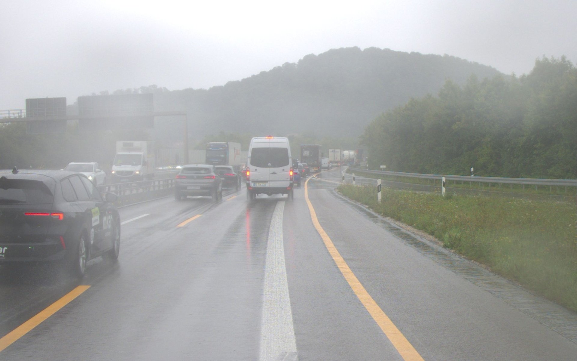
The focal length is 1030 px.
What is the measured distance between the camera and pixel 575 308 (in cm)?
1126

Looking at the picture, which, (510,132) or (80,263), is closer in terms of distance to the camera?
(80,263)

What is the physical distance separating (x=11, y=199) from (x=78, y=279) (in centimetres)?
123

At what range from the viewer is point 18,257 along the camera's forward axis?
480 inches

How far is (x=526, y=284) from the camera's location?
13834mm

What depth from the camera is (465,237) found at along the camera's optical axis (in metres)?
19.5

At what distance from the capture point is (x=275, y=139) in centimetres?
4203

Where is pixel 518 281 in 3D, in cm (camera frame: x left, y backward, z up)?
(-312, -1384, -139)

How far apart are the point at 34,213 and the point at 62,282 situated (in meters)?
0.89

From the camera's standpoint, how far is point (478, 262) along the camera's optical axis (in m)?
16.4

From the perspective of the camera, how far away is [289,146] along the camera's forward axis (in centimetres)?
4200

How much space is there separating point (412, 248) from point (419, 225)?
725cm

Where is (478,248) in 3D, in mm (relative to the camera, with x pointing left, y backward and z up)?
(-3306, -17748, -1230)

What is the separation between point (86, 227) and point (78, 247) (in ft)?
0.88

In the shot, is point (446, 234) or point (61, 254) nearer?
point (61, 254)

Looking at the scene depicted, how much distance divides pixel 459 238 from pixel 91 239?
929 centimetres

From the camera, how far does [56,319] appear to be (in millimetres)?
10099

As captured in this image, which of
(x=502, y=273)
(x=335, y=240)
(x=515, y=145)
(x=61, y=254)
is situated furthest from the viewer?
(x=515, y=145)

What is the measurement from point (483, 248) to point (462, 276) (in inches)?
139

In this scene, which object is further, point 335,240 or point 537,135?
point 537,135

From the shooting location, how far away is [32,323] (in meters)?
9.86

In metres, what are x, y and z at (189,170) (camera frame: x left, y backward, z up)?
(3.97, -42.20, 0.24)

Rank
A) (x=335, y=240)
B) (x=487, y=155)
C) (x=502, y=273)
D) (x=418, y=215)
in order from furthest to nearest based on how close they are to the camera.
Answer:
1. (x=487, y=155)
2. (x=418, y=215)
3. (x=335, y=240)
4. (x=502, y=273)
